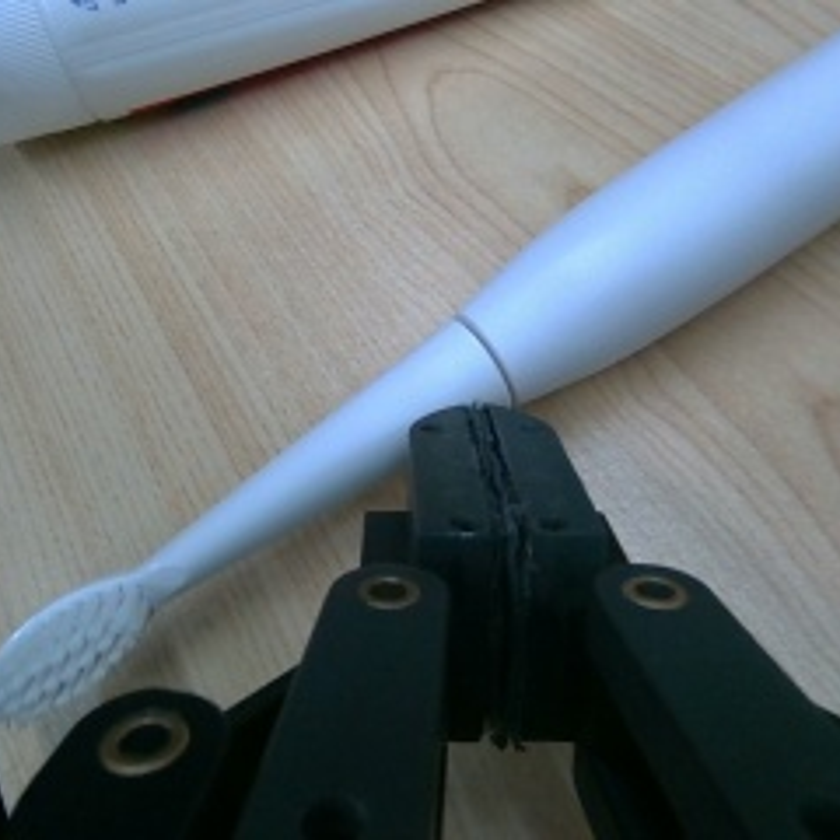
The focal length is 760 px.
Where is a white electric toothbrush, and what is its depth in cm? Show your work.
Location: (838, 124)
Edges: (504, 269), (576, 377)
Size in pixels = √((576 - 504)² + (377 - 269)²) = 130 px
True size ≈ 2.0 cm
Depth = focal length × true size / size in pixels = 760 × 2.0 / 130 = 11.7 cm
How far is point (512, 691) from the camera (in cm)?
7.6
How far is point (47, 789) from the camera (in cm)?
5.2
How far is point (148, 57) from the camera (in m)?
0.15
